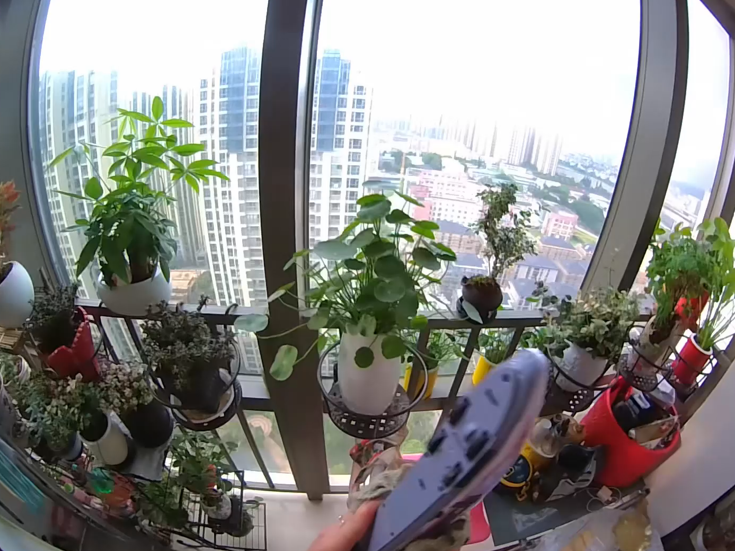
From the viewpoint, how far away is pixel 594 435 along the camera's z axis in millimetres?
832

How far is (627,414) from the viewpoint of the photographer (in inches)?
29.46

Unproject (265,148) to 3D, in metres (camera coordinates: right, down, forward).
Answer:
(-0.170, -0.209, 0.492)

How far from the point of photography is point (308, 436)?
91.2 cm

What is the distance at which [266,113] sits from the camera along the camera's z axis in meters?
0.47

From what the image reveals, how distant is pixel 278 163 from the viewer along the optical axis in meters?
0.51

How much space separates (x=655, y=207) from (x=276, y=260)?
945 millimetres

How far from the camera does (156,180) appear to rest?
0.59 m

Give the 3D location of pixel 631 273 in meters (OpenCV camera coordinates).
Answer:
(0.725, -0.010, 0.687)

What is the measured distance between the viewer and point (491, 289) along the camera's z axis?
67.5cm

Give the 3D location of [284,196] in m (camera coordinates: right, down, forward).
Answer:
(-0.143, -0.135, 0.539)

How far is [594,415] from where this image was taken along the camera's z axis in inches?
35.26

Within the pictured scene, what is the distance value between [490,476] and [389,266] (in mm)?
278

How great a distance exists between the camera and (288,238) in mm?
582

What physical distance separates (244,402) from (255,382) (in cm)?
11.8

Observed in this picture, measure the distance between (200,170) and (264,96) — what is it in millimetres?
203
